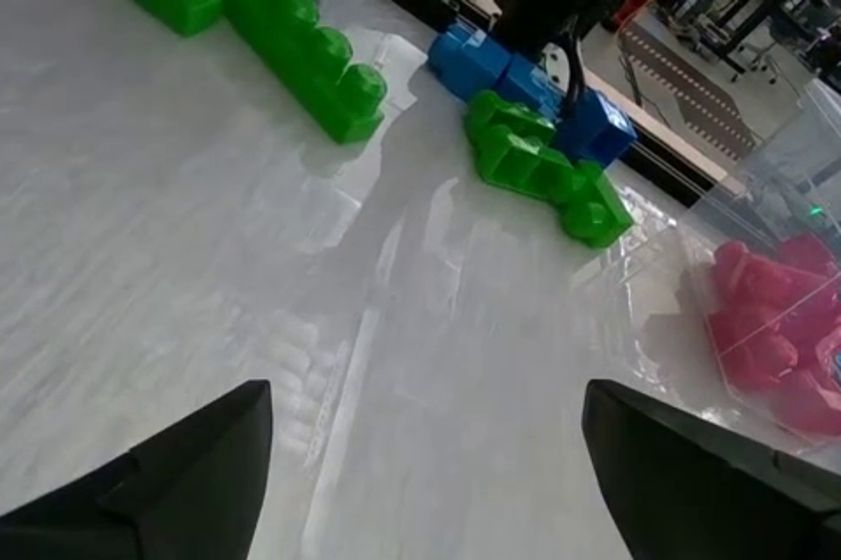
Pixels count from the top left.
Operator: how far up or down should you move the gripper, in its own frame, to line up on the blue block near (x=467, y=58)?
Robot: up 9 centimetres
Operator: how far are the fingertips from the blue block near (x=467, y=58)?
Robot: 42 centimetres
